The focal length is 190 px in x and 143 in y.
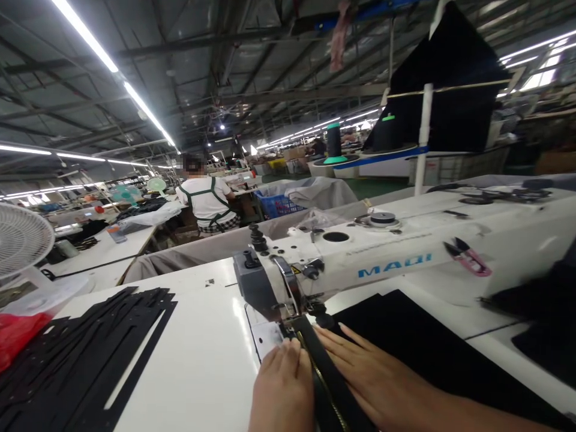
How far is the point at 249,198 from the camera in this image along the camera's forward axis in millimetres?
2297

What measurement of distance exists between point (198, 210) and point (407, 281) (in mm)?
1355

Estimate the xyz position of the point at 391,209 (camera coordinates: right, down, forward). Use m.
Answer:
(0.162, -0.014, 0.363)

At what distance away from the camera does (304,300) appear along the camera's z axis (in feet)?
0.807

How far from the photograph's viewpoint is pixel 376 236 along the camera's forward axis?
0.869ft

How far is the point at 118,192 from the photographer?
76.58 inches

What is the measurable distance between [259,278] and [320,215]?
89.4 cm

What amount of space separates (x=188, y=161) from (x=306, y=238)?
4.756 feet

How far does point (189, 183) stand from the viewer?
135.8 centimetres

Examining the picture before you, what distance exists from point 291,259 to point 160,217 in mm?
1474

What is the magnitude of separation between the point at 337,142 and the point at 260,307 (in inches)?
21.91

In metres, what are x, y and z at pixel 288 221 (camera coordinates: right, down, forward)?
(-0.004, 0.042, 1.068)

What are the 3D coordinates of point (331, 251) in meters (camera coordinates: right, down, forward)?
(0.049, 0.056, 0.242)

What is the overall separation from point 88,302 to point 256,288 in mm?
608

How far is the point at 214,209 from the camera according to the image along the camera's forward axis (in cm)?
141.0

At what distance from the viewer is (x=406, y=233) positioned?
0.891 ft

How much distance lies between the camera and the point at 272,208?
1.563 meters

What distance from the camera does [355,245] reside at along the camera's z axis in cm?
25.2
